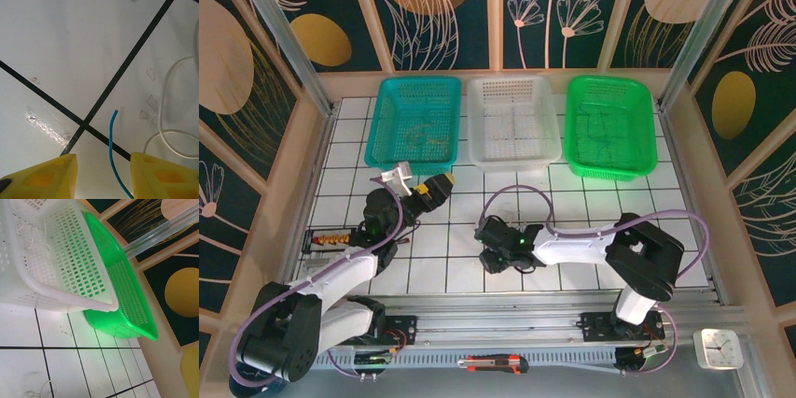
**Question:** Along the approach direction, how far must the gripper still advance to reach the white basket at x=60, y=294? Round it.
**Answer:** 16 centimeters

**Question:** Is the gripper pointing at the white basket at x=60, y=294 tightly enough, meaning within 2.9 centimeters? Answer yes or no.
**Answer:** no

